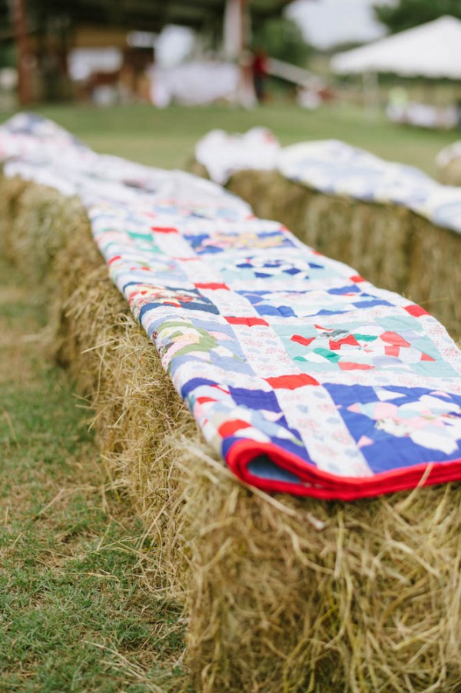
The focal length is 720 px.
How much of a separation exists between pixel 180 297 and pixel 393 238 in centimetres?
288

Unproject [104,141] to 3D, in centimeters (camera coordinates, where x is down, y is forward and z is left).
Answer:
(-363, 1267, 224)

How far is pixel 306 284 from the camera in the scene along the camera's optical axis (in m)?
2.79

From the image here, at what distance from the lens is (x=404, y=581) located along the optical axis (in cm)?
158

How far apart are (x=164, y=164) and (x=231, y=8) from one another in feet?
35.3

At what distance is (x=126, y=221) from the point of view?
3426 mm

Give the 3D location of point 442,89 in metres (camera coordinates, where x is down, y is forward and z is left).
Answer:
(-11.64, 32.50, -9.64)

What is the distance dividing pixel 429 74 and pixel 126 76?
9656 mm

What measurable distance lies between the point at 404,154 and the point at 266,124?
144 inches

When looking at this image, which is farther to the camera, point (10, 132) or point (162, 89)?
point (162, 89)

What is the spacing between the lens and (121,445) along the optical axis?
2684mm

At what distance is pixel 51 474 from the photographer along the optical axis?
9.25 ft

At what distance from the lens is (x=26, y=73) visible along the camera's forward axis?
16766mm

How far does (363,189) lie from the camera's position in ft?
17.1

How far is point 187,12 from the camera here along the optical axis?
20.9 metres

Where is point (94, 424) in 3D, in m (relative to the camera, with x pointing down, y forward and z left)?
(0.33, 3.01, 0.57)

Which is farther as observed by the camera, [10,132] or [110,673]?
[10,132]

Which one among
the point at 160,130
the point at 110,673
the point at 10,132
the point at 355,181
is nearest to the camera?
the point at 110,673

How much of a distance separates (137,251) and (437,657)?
1.95 m

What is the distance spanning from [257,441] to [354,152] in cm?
549

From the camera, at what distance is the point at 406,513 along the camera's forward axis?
5.22 ft

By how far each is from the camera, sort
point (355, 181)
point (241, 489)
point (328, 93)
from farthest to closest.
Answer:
point (328, 93) → point (355, 181) → point (241, 489)

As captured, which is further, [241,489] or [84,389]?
[84,389]
